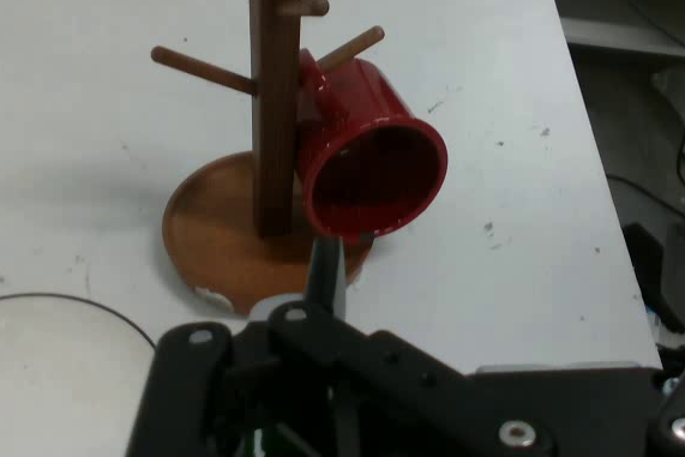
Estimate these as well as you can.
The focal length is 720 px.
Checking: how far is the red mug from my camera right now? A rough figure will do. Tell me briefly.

In camera coordinates, the red mug has a depth of 524 mm.

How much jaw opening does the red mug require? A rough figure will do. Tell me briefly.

For the red mug, the width is 92 mm.

